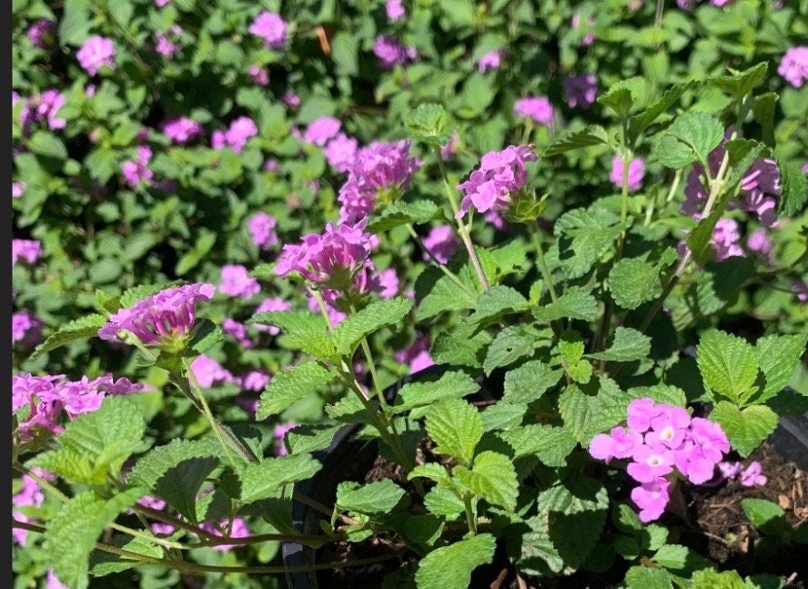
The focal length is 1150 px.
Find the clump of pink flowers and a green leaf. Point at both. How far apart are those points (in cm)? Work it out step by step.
Clump of pink flowers: pixel (661, 451), depth ≈ 26.6 cm
Green leaf: pixel (96, 442), depth ≈ 27.2 cm
Gap across the image ≈ 13.3 cm
Depth gap = 27.2 − 26.6 = 0.6 cm
Total distance = √(gap across the image² + depth gap²) = √(13.3² + 0.6²) = 13.3 cm
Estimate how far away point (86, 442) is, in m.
0.272
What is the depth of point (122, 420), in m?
0.273
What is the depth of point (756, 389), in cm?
28.2
